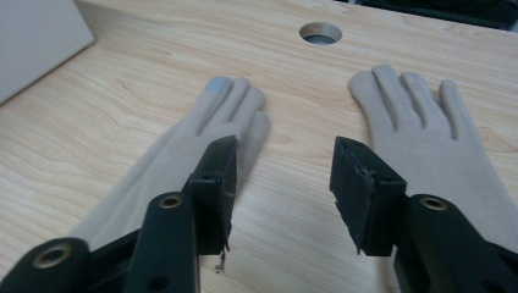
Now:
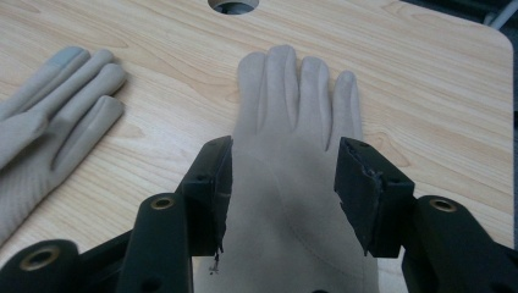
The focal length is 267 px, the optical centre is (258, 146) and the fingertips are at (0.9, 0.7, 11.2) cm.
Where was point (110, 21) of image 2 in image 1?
[228, 56]
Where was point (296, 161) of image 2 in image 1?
[436, 148]
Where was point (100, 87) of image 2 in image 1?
[254, 104]
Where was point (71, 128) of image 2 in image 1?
[244, 136]
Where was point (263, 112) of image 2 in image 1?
[391, 116]
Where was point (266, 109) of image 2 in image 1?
[395, 112]
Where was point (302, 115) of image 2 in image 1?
[427, 115]
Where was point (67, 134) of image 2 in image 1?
[243, 141]
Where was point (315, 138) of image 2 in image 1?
[444, 131]
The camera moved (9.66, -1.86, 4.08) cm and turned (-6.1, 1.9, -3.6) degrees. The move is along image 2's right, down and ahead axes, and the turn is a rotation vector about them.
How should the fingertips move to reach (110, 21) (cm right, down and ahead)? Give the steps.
Same point in image 1: (228, 56)
Lens distortion: small
Without the rotation = (228, 56) rotated by (6.1, -1.9, 3.6) degrees = (224, 20)
Disparity in x = 224 − 110 = 114 px
Pixels from centre = 224 − 258 = -34 px
Depth = (focal length × move right − pixels from centre × move ahead) ÷ disparity = (267 × 9.66 − (-34) × 4.08) ÷ 114 = (2579.22 − (-138.72)) ÷ 114 = 2717.94 ÷ 114 = 23.8 cm
Right of the camera ≈ -13.3 cm
Down from the camera ≈ -11.3 cm
Offset = (right, down, depth) − fingertips = (-13.3, -11.3, 23.8) − (0.9, 0.7, 11.2) = (-14.2, -12.0, 12.6) cm
Would the fingertips close on that exact spot? no
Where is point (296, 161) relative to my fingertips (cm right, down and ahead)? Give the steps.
Same point in image 1: (436, 148)
Lens distortion: small
Without the rotation = (436, 148) rotated by (6.1, -1.9, 3.6) degrees = (424, 130)
Disparity in x = 424 − 296 = 128 px
Pixels from centre = 424 − 258 = 166 px
Depth = (focal length × move right − pixels from centre × move ahead) ÷ disparity = (267 × 9.66 − 166 × 4.08) ÷ 128 = (2579.22 − 677.28) ÷ 128 = 1901.94 ÷ 128 = 14.9 cm
Right of the camera = (x − centre x) × depth ÷ focal length = (296 − 258) × 14.9 ÷ 267 = 2.1 cm
Down from the camera = (y − centre y) × depth ÷ focal length = (161 − 146) × 14.9 ÷ 267 = 0.8 cm
Offset = (right, down, depth) − fingertips = (2.1, 0.8, 14.9) − (0.9, 0.7, 11.2) = (1.2, 0.1, 3.7) cm
Would the fingertips close on that exact spot? no
